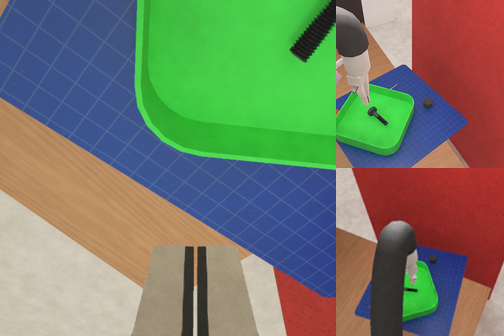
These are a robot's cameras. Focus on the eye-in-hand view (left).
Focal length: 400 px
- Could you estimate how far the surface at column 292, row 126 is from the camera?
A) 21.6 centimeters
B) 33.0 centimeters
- B) 33.0 centimeters
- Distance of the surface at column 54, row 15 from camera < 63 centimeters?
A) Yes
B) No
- A) Yes
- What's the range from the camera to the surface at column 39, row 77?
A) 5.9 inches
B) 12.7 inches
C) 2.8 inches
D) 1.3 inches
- B) 12.7 inches
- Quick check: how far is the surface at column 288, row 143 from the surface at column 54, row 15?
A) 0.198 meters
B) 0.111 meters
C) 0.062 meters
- A) 0.198 meters
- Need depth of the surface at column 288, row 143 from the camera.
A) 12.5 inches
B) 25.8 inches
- A) 12.5 inches
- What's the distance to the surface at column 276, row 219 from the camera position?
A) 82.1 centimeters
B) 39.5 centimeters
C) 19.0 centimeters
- B) 39.5 centimeters
